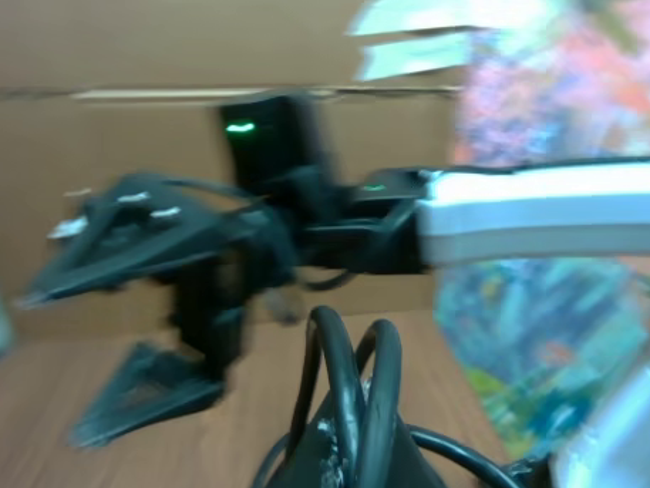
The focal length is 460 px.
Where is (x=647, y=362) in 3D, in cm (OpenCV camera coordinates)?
(23.9, 8.8, 32.0)

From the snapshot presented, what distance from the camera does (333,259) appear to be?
1.034 ft

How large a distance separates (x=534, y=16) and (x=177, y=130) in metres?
0.616

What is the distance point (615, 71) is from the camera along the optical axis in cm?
79.6

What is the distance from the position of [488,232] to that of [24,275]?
832 mm

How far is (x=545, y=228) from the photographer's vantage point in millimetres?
281

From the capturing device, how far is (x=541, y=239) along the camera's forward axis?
0.285m

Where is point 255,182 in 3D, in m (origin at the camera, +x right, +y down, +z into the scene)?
(-0.046, -0.041, 0.315)

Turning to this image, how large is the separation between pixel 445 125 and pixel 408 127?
6.8 centimetres

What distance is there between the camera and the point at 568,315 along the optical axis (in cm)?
102.4

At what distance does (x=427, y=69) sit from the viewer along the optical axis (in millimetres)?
755

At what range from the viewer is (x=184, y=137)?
76.2 centimetres

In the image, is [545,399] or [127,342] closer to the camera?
[127,342]

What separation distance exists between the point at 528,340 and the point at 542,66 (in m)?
0.609

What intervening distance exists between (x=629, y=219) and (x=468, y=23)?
1.918 feet

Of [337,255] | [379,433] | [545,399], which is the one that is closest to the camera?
[379,433]

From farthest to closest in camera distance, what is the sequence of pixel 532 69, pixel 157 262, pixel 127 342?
pixel 127 342 > pixel 532 69 > pixel 157 262

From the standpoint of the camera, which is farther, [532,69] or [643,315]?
[643,315]

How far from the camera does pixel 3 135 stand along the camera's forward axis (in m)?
0.742

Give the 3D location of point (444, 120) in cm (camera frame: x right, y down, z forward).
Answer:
(21.0, -21.6, 79.6)

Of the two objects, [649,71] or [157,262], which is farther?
[649,71]

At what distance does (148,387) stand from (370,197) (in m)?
0.174

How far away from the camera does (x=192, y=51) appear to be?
2.341ft
